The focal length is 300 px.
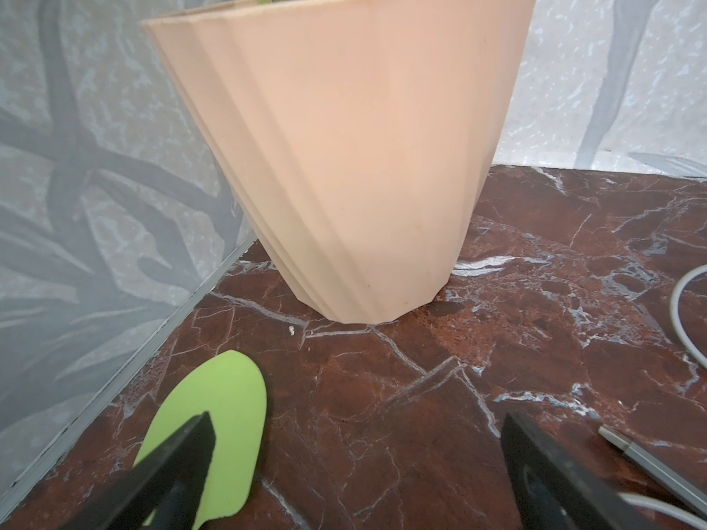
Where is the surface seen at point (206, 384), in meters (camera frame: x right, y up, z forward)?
(-0.101, -0.076, 0.206)

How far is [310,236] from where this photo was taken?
0.158m

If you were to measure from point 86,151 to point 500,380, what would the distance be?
1.150ft

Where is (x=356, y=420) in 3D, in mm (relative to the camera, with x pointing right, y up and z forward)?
(2, -89, 183)

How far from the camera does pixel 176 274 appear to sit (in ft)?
1.089

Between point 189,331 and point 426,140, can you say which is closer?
point 426,140

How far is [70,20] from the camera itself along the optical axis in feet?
0.729

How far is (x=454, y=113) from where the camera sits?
0.121 meters

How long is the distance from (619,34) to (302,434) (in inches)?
17.75

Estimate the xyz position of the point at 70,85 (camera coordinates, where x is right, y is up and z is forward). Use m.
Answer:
(-0.214, 0.128, 0.228)

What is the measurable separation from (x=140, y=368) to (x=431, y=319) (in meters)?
0.225

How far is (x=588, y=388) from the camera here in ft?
0.585

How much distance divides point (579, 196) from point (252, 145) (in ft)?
1.113

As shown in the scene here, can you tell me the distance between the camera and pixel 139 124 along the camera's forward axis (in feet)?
0.902

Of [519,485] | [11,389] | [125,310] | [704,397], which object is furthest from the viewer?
[125,310]

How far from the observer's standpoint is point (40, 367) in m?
0.237

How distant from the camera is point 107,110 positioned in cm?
25.2

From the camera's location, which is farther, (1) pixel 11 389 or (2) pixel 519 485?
(1) pixel 11 389

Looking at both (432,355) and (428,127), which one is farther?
(432,355)

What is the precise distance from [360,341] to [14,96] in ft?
0.931

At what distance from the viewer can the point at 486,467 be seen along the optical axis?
0.158 meters

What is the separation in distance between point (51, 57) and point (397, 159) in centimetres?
27.0

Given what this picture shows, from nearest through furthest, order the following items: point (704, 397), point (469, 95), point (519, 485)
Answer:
point (519, 485) → point (469, 95) → point (704, 397)
